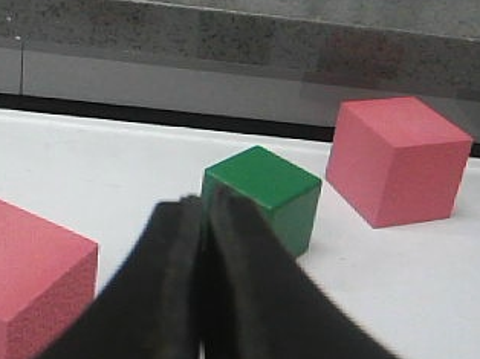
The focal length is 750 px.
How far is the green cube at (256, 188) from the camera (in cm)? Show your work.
Actual span ≈ 6.2 cm
Opposite edges: (215, 165), (312, 220)
Apparent span = √((312 - 215)² + (220 - 165)²) = 112 px
Distance = focal length × actual span / apparent span = 750 × 6.2 / 112 = 41.5 cm
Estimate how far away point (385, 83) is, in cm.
54.6
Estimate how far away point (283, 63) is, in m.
0.539
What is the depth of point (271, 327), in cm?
7.5
